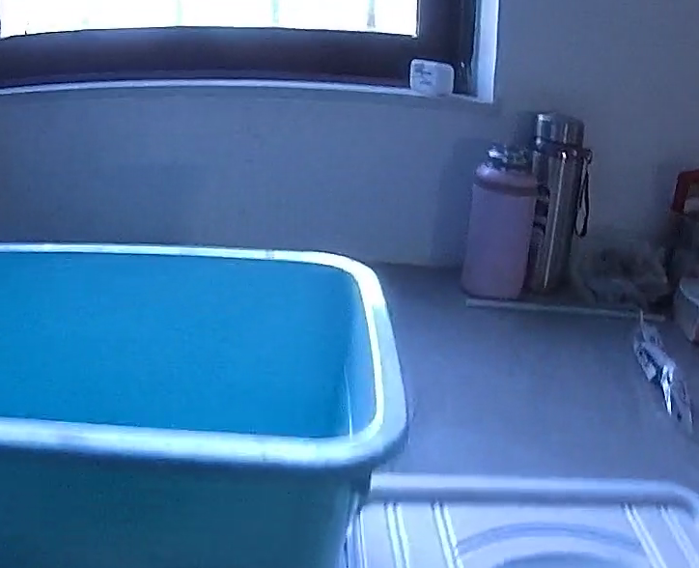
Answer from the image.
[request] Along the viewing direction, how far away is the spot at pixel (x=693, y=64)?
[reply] 0.952 m
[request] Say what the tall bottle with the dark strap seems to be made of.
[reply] It seems to be made of shiny metal, likely stainless steel.
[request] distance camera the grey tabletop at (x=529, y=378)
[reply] 0.737 m
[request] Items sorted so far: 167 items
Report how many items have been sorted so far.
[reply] 167 items
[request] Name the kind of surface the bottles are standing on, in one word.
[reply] Countertop
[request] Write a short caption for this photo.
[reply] Teal tub and bottles by a window
